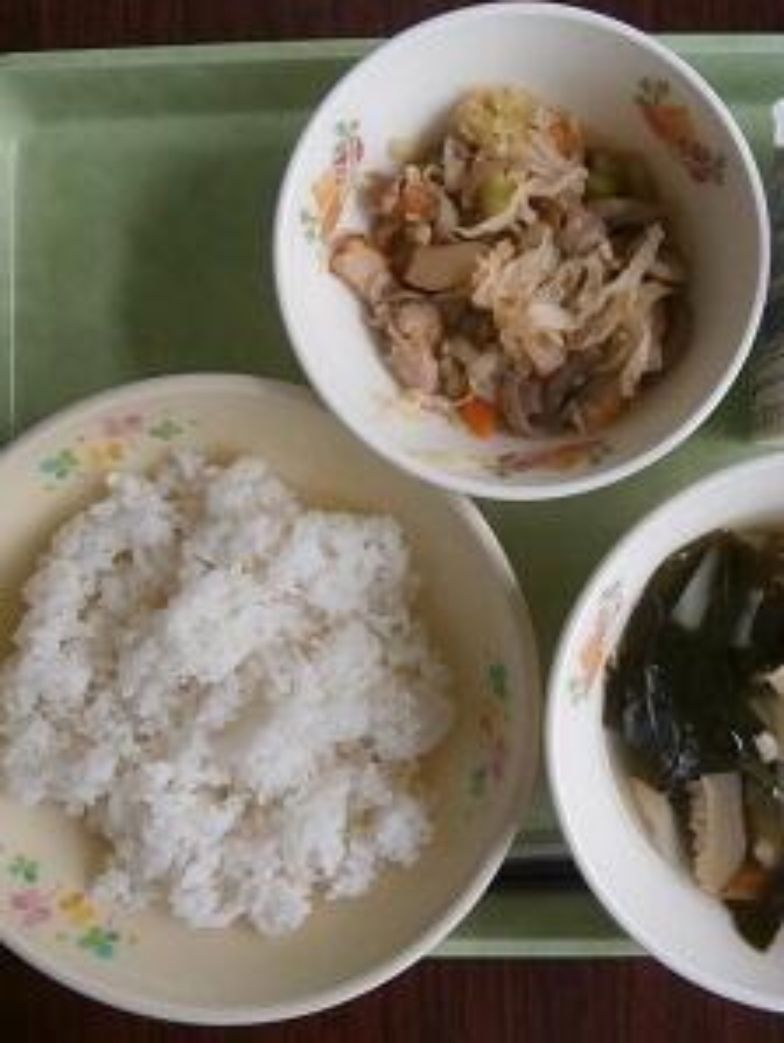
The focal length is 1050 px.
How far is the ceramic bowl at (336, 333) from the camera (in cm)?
29.4
